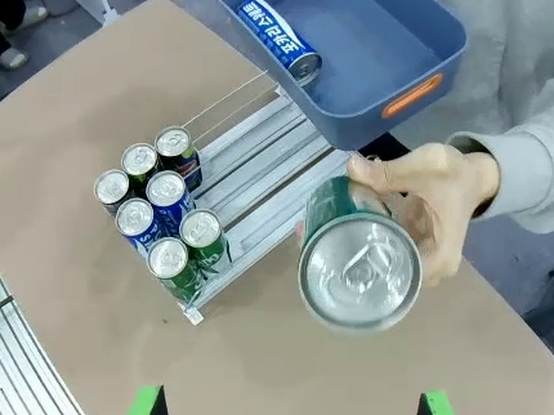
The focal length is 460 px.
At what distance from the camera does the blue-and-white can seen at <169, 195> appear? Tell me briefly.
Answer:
It's roughly 22.6 inches from the lens.
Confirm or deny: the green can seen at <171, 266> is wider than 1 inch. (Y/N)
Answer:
Y
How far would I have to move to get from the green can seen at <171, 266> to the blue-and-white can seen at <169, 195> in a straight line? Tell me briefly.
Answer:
It comes to 3.8 inches.
